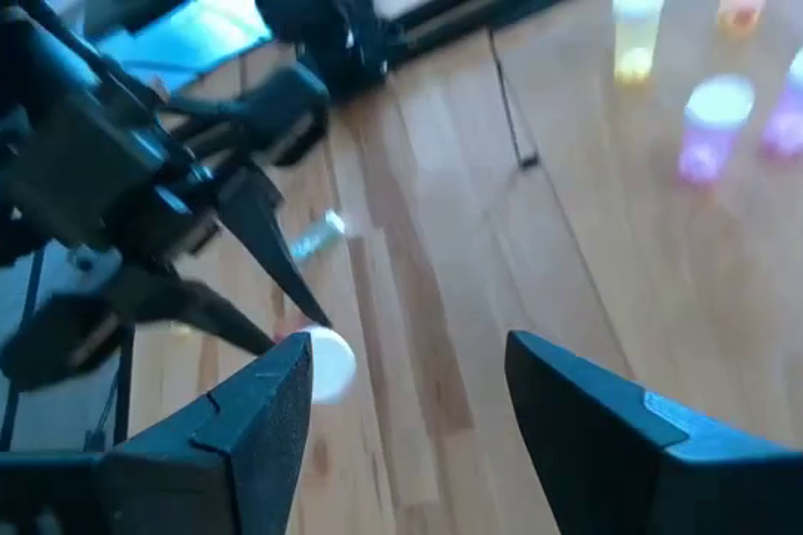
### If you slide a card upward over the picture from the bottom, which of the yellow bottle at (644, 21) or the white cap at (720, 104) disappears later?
the yellow bottle

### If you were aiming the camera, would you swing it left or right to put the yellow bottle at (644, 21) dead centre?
right

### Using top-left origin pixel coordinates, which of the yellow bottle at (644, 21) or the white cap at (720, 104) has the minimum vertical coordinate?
the yellow bottle

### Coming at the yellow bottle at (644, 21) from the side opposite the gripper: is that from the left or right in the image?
right

